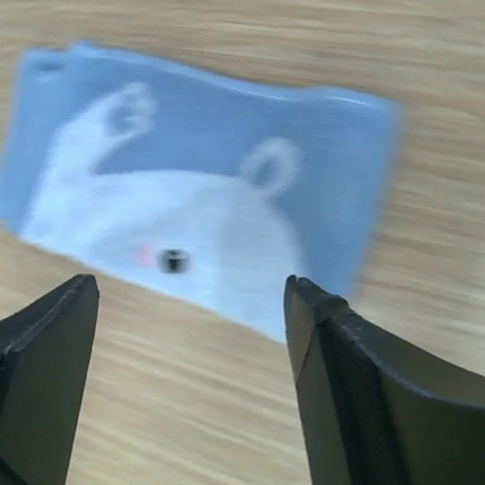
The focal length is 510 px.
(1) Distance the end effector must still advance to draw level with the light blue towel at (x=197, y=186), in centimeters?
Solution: Around 12.1 cm to go.
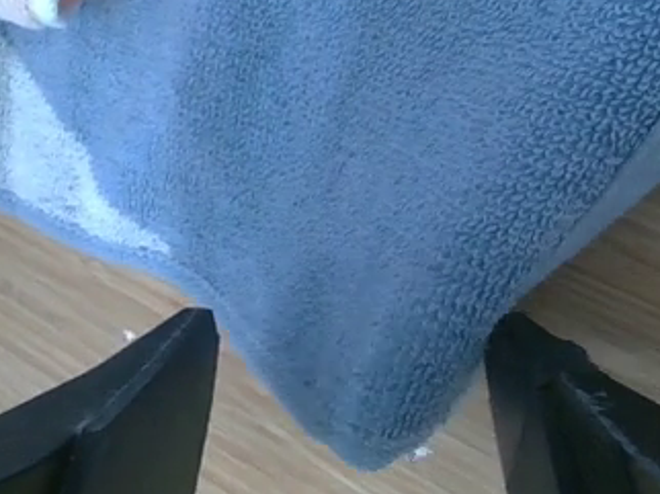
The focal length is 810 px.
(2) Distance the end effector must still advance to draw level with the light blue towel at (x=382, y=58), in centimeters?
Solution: Around 2.9 cm to go.
